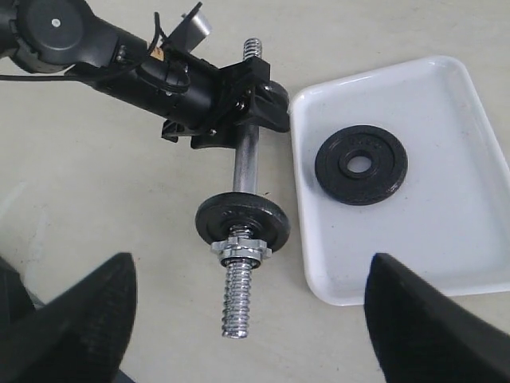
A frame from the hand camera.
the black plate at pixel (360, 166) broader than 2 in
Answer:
Yes
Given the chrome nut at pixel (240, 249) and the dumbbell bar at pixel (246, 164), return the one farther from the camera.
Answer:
The dumbbell bar
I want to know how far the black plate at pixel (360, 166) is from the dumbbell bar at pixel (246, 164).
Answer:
0.143 m
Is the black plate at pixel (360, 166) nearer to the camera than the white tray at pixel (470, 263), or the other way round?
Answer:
The white tray
